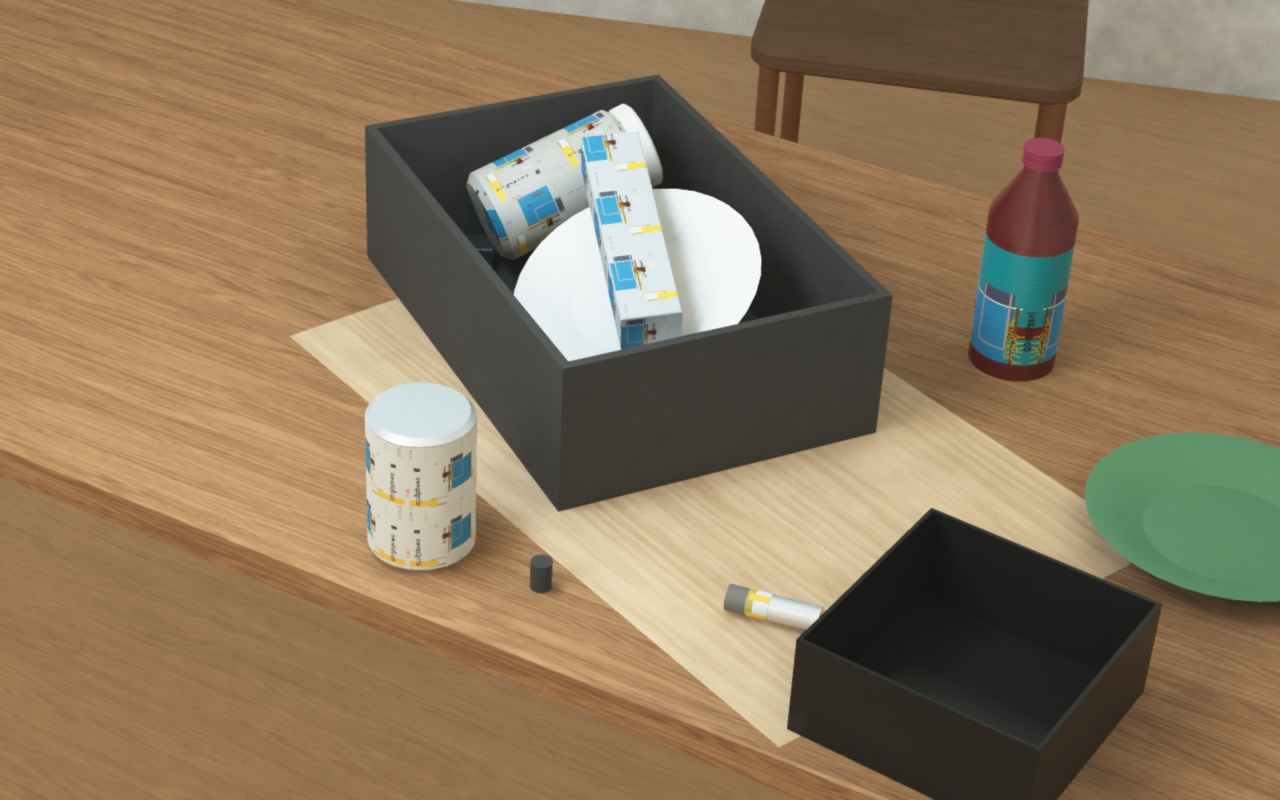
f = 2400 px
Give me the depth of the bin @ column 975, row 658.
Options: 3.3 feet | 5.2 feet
5.2 feet
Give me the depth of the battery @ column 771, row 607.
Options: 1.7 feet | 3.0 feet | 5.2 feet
5.2 feet
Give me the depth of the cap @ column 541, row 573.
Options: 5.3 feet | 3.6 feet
5.3 feet
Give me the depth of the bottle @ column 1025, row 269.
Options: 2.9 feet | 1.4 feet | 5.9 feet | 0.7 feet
5.9 feet
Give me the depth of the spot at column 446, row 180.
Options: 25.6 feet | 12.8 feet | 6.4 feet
6.4 feet
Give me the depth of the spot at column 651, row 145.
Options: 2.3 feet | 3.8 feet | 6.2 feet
6.2 feet
